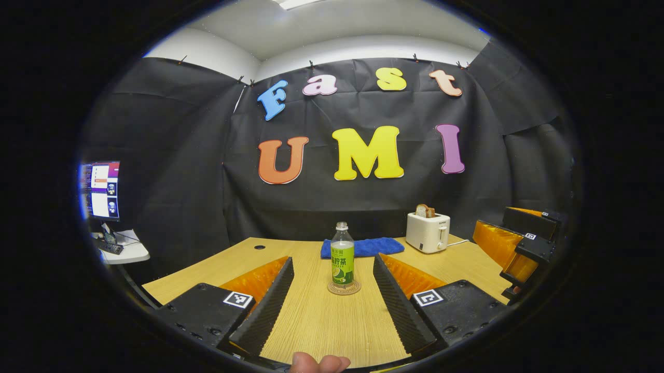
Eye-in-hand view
how far is it the surface at (233, 271) to the green label at pixel (342, 256)
Answer:
Approximately 13.6 in
Could you estimate how far the small round woven coaster at pixel (344, 288) is from the camera?
Answer:
Approximately 13.5 in
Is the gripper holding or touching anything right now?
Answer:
No, the jaws look open and aren't touching anything.
Which sits further from the lens, the green label at pixel (342, 256) or the folded blue cloth at pixel (361, 247)?
Answer:
The folded blue cloth
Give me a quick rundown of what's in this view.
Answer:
Fisheye view of a table with a green-labelled bottle on a round coaster, a blue cloth behind it and a white toaster with bread in it to the right. Black fabric hangs behind, with colorful letters spelling "Fast UMI". A monitor is on at the far left, and fingertips show at the bottom edge.
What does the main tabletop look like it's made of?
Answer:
It looks like light wood or a wood-grain laminate.
